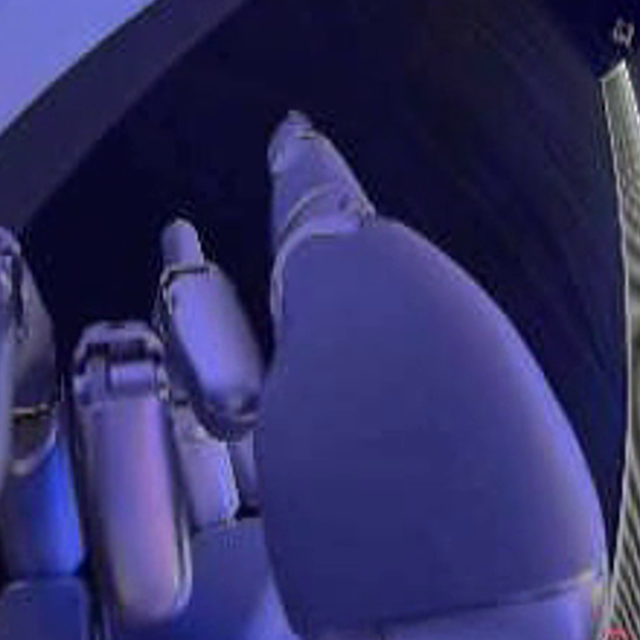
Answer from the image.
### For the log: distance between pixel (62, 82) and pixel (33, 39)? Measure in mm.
About 54 millimetres apart.

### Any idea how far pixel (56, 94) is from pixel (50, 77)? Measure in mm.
Just about 20 millimetres.

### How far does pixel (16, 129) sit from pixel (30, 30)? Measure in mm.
59 millimetres or so.

